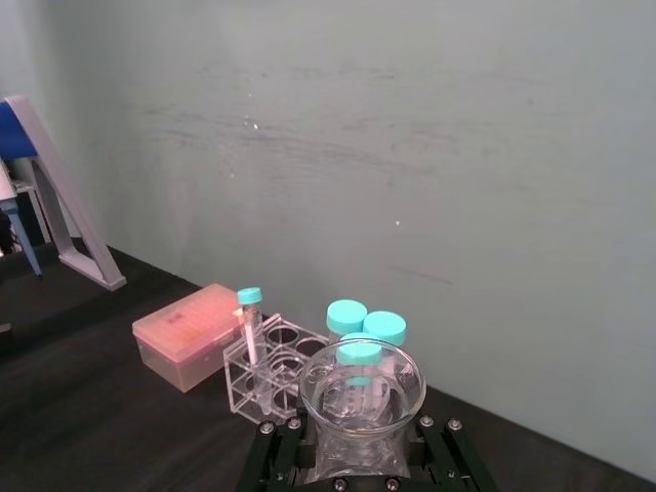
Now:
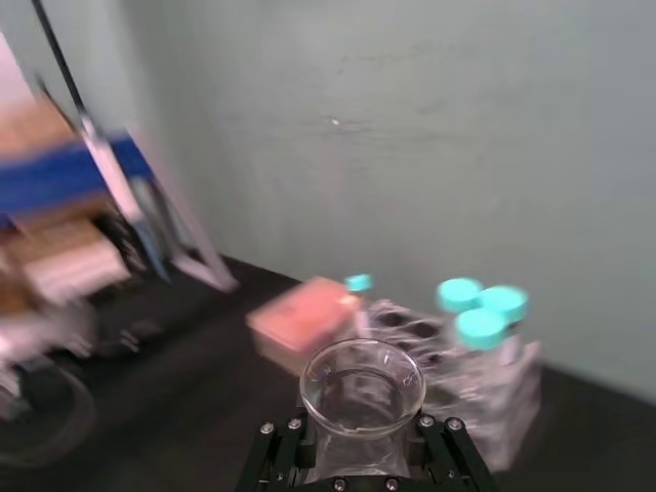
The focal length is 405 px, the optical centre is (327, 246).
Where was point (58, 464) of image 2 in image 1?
out of view
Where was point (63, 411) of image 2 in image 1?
out of view
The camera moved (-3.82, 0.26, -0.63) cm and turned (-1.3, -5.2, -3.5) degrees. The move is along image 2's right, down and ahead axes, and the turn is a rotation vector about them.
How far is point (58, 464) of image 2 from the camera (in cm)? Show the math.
In image 1: out of view, so can't triangulate
Estimated depth ≈ 35.6 cm
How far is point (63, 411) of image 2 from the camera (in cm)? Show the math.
In image 1: out of view, so can't triangulate
Estimated depth ≈ 40.2 cm
